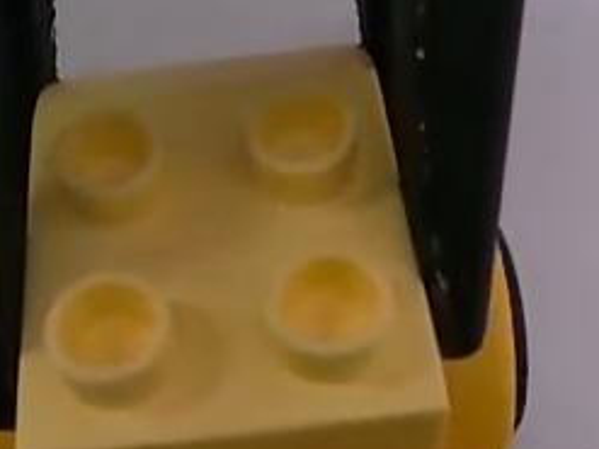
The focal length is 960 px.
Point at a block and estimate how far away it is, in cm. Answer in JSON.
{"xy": [234, 362], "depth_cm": 7.3}
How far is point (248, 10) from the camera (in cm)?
16.5
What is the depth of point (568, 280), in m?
0.13
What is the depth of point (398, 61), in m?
0.07
